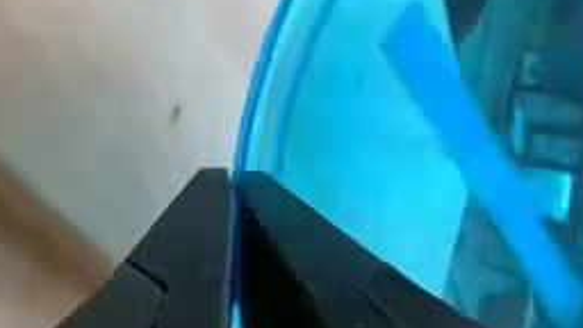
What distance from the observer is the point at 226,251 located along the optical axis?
79 mm

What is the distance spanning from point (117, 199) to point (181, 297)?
146 mm

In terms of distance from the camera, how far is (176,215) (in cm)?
8.7

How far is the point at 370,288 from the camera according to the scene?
2.86 inches

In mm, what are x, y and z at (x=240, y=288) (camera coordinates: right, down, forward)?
(-7, 15, 93)

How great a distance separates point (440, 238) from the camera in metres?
0.148

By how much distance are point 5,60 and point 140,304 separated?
112 millimetres

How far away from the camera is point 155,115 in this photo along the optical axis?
0.714ft

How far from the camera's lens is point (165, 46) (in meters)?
0.214

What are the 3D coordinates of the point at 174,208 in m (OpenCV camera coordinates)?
(-0.014, 0.005, 0.090)

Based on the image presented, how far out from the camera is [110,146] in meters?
0.201

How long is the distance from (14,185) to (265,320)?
0.347ft

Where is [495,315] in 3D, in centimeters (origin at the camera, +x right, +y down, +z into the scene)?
(3.9, 2.9, 15.8)

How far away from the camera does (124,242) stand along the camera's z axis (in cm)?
21.7

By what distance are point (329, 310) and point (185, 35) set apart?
167mm

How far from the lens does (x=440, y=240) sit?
0.148m
